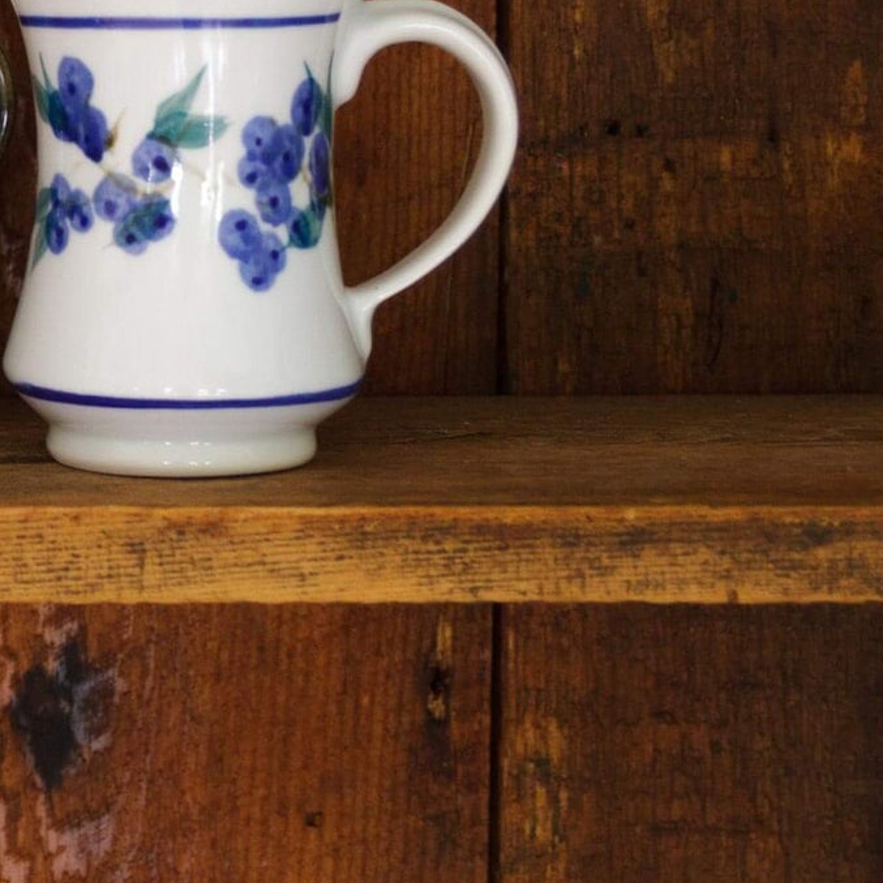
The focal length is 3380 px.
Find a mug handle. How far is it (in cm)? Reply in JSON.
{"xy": [491, 158], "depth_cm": 85.4}
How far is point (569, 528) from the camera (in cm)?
78.9
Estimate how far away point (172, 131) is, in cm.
83.0
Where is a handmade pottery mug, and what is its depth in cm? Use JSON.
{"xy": [211, 210], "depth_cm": 83.1}
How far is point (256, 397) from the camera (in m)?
0.817
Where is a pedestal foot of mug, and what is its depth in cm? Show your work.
Location: (180, 454)
Opposite edges: (46, 446), (312, 454)
Apparent size = √((312 − 46)² + (454 − 446)²) = 266 px
True size ≈ 6.5 cm
Distance from the camera = focal length × true size ÷ apparent size = 3380 × 6.5 ÷ 266 = 82.6 cm
